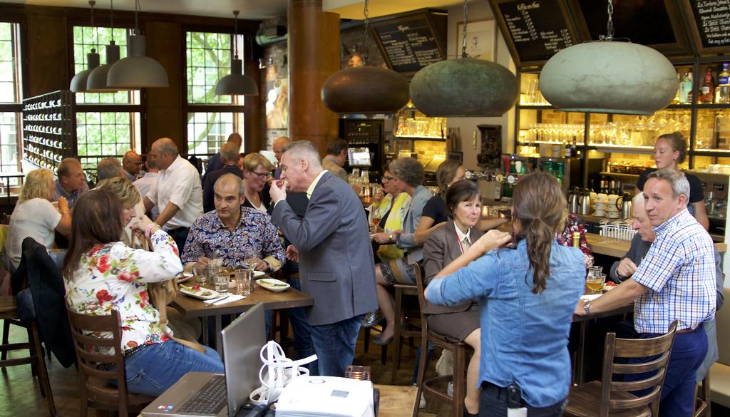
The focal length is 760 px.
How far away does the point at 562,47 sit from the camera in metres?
8.14

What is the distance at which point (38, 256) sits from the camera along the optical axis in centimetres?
407

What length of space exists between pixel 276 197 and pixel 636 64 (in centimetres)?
181

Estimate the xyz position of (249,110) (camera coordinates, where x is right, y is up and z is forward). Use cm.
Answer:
(-219, 186, 1428)

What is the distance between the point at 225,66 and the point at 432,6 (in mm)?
5467

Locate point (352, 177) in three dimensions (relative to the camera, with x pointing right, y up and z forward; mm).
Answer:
(-150, 368, 9094)

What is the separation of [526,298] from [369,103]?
244 cm

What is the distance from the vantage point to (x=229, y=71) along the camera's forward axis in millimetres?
14055

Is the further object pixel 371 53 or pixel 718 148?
pixel 371 53

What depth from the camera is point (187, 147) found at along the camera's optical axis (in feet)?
44.9

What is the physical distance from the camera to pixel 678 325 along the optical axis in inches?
132

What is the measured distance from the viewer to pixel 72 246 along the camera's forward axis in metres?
3.33

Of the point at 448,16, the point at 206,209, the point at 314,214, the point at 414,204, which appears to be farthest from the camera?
the point at 448,16

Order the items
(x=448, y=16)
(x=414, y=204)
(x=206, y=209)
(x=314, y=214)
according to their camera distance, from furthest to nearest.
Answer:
1. (x=448, y=16)
2. (x=206, y=209)
3. (x=414, y=204)
4. (x=314, y=214)

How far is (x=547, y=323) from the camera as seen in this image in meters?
2.62

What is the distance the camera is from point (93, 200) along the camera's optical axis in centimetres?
329

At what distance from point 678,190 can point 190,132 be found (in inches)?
451

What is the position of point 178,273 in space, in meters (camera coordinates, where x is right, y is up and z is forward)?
(-0.83, -0.29, 3.38)

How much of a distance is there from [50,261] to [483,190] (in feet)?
20.6

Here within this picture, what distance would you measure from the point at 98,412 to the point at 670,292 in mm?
2805

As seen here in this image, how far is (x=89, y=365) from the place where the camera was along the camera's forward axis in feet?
12.0

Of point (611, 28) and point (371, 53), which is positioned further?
point (371, 53)

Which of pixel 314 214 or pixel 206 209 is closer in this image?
pixel 314 214
